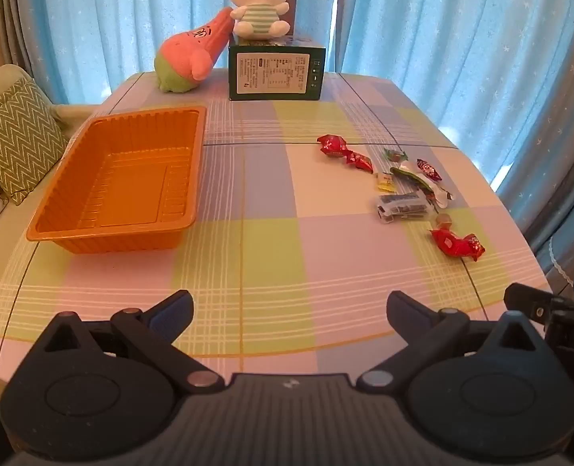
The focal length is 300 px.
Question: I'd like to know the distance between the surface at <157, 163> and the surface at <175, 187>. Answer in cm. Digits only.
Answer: 7.5

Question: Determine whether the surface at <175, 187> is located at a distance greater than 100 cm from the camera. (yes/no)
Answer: no

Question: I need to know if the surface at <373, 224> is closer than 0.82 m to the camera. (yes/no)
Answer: yes

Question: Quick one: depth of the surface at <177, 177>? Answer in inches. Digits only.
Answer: 16.7

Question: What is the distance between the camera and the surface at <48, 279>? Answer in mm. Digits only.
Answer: 285

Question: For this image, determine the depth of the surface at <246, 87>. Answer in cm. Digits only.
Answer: 58.5

